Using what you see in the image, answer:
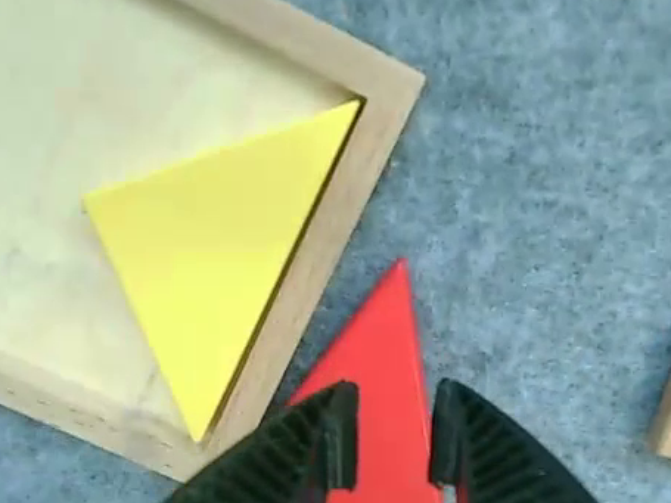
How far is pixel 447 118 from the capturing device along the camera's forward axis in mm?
157

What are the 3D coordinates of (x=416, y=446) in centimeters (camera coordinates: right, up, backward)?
(2.1, -5.1, -17.2)

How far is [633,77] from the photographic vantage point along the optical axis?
149 millimetres

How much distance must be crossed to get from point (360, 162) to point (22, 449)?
0.125 metres

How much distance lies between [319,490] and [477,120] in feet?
0.305

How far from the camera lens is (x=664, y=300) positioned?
159mm

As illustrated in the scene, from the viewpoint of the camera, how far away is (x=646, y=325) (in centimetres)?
16.1

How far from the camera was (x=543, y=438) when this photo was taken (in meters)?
0.172

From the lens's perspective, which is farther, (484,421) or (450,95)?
(450,95)

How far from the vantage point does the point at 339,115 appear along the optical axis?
0.152 meters

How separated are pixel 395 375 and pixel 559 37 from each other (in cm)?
9.0

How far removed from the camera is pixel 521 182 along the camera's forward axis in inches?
6.20

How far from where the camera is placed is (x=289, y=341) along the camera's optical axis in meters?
0.169

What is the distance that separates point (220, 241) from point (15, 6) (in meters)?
0.070

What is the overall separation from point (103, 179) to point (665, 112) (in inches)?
5.31

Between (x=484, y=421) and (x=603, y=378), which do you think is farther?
(x=603, y=378)

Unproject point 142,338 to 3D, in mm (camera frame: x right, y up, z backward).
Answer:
(-50, -23, -178)

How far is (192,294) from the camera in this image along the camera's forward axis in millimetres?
166

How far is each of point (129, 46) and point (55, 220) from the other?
0.154 feet

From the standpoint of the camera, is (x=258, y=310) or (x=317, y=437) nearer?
(x=317, y=437)

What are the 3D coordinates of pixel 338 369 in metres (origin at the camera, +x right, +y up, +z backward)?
(0.001, -0.030, -0.170)
